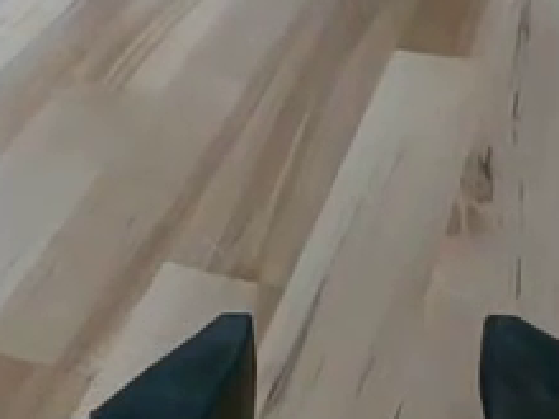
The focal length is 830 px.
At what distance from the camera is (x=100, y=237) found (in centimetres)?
28.9

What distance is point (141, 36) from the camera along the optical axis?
0.380 meters

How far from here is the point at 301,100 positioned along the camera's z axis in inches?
13.29

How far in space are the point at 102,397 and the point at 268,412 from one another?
49mm

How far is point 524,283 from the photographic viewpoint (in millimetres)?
260

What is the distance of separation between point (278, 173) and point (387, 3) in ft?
0.412

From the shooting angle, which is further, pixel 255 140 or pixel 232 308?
pixel 255 140

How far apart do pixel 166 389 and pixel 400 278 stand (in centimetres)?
19.1

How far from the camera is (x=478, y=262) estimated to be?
0.878ft

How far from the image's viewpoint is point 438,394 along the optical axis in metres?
0.233

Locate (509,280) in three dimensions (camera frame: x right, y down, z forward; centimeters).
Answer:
(7.4, 2.3, 26.1)

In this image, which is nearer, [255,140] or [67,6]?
[255,140]

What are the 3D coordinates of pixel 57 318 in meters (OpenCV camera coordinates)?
(-0.071, 0.035, 0.264)

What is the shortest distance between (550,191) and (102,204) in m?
0.160

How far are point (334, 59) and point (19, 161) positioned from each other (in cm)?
13.7

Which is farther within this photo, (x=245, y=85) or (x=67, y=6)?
(x=67, y=6)

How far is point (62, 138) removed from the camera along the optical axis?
33.1 centimetres

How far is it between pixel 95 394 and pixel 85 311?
0.033 metres

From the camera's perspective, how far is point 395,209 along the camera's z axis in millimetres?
288

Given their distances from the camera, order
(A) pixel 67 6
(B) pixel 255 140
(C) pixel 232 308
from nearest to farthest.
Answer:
1. (C) pixel 232 308
2. (B) pixel 255 140
3. (A) pixel 67 6

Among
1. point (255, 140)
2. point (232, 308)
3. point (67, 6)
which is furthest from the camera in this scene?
point (67, 6)

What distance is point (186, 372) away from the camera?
0.086 metres

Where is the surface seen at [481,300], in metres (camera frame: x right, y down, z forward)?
(0.063, 0.029, 0.256)
